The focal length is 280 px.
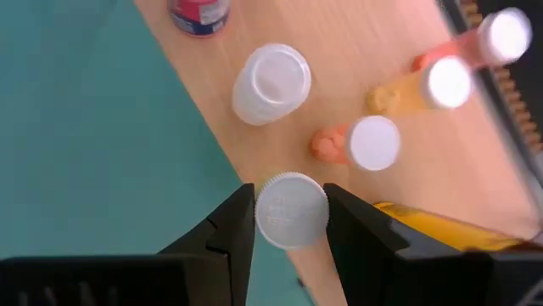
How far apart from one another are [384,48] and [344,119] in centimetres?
6.1

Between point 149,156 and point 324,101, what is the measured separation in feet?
0.40

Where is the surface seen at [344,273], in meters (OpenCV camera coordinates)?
(0.023, 0.038, 0.086)

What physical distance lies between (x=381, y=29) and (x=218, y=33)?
0.12 m

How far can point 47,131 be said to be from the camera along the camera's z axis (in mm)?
166

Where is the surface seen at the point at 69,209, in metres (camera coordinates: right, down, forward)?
(-0.125, 0.036, 0.169)

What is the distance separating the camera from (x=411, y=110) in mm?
162

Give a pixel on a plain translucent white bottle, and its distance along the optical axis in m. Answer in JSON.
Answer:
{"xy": [271, 82], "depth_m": 0.123}

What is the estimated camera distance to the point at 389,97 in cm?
17.7

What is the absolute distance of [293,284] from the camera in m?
0.19

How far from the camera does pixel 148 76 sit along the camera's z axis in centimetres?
17.5

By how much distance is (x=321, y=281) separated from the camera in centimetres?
18.8

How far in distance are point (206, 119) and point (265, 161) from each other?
47 millimetres

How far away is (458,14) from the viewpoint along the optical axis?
0.701ft

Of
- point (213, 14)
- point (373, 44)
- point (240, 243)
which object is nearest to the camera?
point (240, 243)

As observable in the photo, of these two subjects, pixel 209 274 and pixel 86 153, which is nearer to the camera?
pixel 209 274

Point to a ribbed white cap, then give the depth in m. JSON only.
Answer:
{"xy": [290, 209], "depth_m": 0.095}

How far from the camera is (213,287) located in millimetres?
46

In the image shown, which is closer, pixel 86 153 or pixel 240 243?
pixel 240 243
